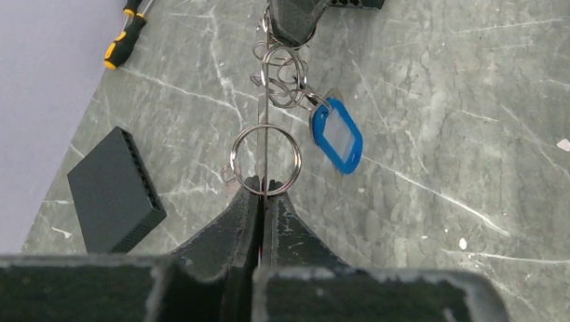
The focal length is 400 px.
Check whether pixel (x=154, y=220) lies at a greater depth than pixel (x=127, y=276). Reply YES or NO.
Answer:
YES
Which is at less depth: pixel (x=372, y=75) or pixel (x=231, y=79)?
Answer:
pixel (x=372, y=75)
distance camera pixel (x=220, y=87)
Answer:
50.7 cm
Pixel (x=142, y=87) — depth?
Answer:
58.9 cm
How far is pixel (x=129, y=211) from where the picture was taken?
Answer:
46.3 cm
How distant is pixel (x=372, y=75) from pixel (x=129, y=211)?
Answer:
30.9 cm
